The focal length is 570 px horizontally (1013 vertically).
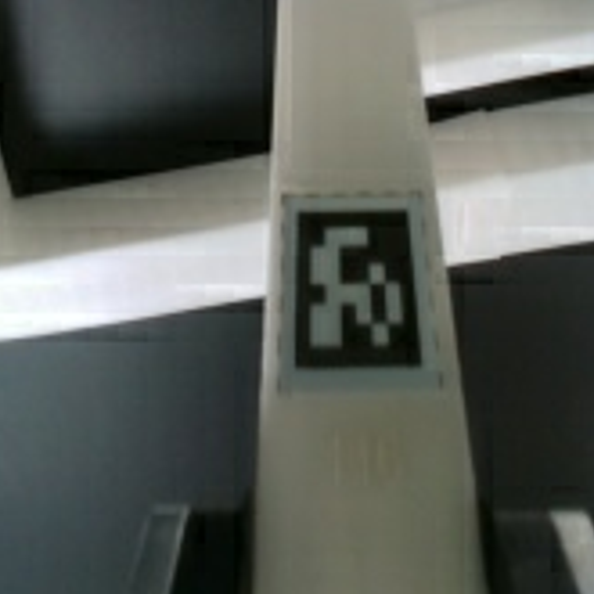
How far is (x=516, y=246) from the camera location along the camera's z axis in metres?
0.214

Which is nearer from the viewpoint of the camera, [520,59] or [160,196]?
[520,59]

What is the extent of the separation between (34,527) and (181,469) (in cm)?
8.8

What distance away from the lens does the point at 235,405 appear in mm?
290

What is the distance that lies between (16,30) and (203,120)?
0.239 feet

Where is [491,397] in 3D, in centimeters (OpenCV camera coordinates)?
(9.8, 2.9, 28.3)

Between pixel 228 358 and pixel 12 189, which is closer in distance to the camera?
pixel 12 189

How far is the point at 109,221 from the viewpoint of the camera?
9.12 inches

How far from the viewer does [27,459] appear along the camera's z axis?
0.307 meters

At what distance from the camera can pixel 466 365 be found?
0.908ft

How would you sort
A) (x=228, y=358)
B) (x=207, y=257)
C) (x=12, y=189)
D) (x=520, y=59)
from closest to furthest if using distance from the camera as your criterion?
1. (x=520, y=59)
2. (x=207, y=257)
3. (x=12, y=189)
4. (x=228, y=358)

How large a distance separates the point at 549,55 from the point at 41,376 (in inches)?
9.53

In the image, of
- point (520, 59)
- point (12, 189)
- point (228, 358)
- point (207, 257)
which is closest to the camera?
point (520, 59)

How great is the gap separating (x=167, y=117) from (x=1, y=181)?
0.071 meters

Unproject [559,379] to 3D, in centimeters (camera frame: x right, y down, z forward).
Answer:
(13.0, 2.3, 27.8)

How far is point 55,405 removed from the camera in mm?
293

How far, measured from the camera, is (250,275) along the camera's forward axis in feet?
0.734

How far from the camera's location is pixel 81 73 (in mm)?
230

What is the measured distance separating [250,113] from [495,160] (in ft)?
0.321

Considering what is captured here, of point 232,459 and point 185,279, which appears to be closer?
point 185,279

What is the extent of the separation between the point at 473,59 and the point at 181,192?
4.63 inches

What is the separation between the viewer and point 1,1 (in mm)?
221

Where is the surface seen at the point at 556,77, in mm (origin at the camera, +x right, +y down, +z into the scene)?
(103, -49, 220)
